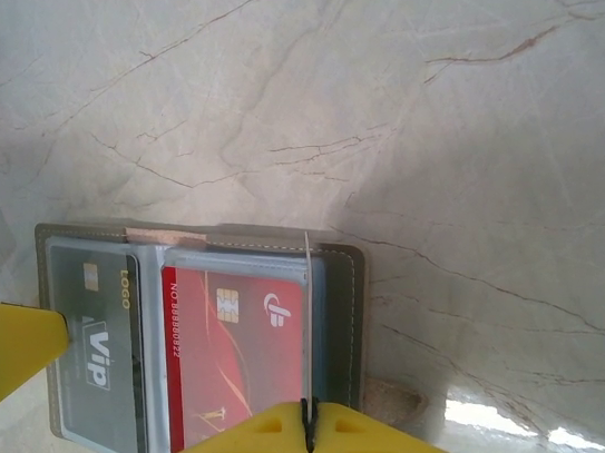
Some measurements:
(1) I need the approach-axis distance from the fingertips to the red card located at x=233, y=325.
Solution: 2.1 in
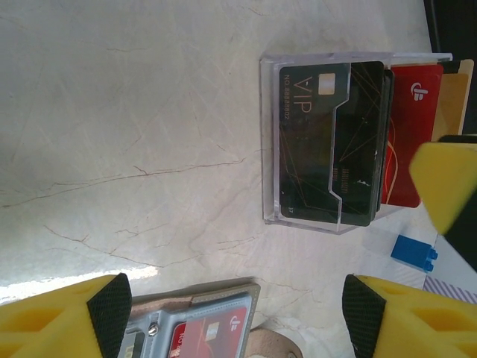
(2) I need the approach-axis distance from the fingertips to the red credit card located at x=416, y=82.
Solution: 4.5 in
